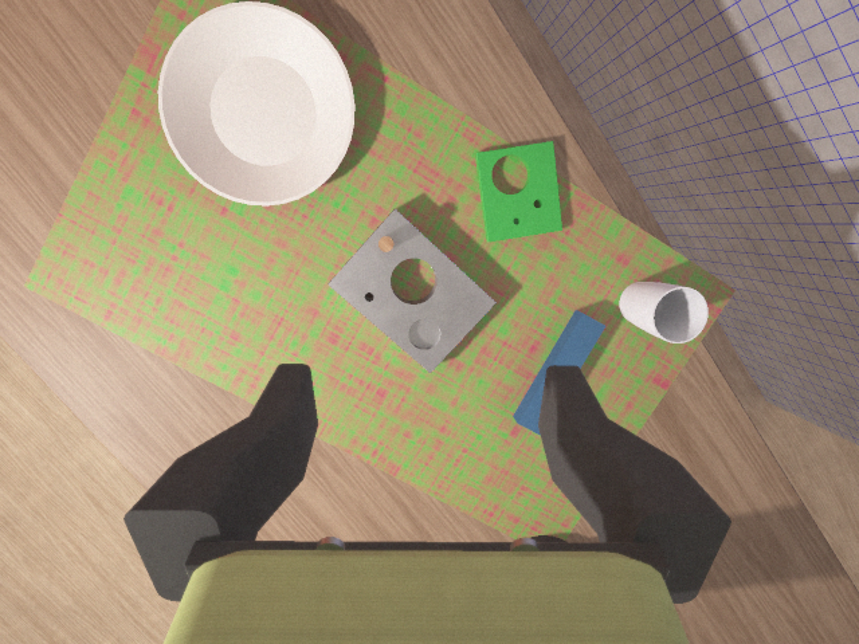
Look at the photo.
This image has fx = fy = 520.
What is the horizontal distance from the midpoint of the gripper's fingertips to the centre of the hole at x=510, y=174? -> 12.9 centimeters
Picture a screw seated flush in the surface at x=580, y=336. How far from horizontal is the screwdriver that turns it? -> 89 degrees
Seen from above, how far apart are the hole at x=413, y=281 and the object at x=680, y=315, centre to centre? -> 21.6 centimeters
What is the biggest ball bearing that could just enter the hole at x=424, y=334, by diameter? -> 2.8 centimeters
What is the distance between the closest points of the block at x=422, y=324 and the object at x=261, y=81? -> 5.6 centimeters
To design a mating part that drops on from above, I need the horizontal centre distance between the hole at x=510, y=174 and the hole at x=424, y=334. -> 15.8 centimeters
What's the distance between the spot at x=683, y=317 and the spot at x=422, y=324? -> 22.9 centimeters
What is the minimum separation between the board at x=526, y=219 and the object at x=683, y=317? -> 8.4 centimeters
